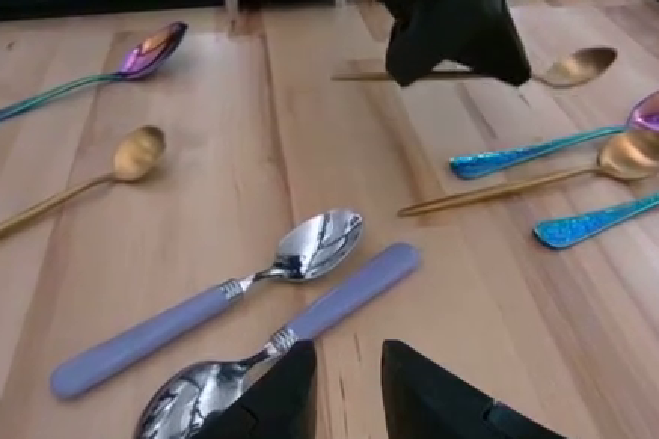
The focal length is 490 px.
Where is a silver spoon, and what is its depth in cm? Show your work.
Position in the image: (317, 246)
Edges: (51, 379), (362, 223)
Span in pixels = √((362 - 51)² + (379 - 223)²) = 348 px
Physical span ≈ 16.4 cm
Distance = focal length × physical span / span in pixels = 490 × 16.4 / 348 = 23.1 cm
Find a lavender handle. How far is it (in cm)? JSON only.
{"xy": [394, 263], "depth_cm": 25.6}
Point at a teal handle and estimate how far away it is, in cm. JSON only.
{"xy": [561, 233], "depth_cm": 27.2}
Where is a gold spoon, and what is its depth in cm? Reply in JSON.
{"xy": [139, 151], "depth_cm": 30.5}
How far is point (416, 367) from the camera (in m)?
0.091
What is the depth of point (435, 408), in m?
0.077
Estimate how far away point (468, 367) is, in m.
0.221
